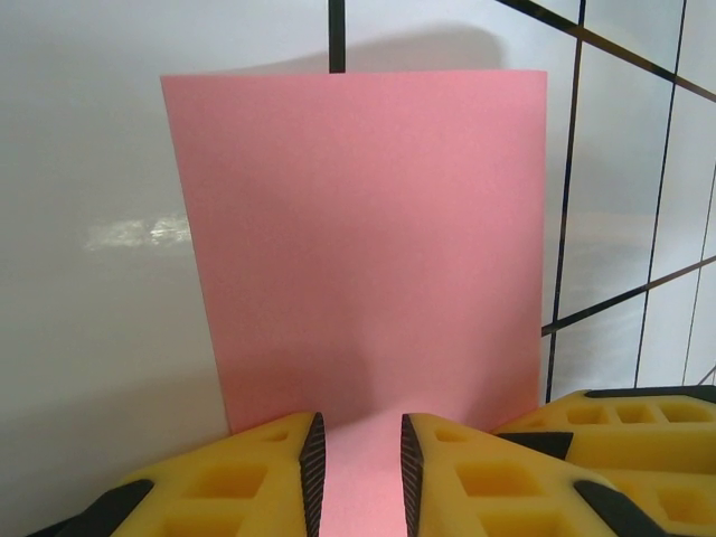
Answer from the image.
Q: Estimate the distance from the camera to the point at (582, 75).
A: About 5.8 in
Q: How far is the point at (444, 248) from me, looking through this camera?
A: About 4.3 in
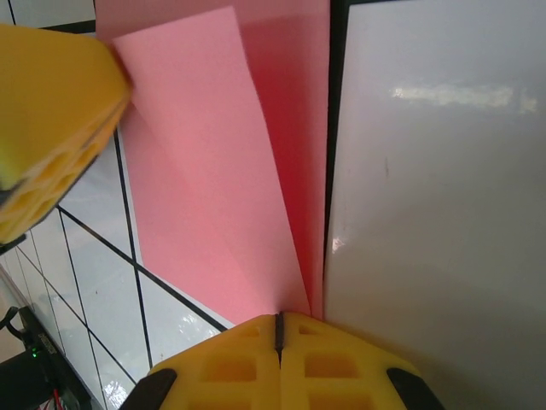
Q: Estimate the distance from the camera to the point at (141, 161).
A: About 4.9 in
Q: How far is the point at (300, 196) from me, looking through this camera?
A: About 3.1 in
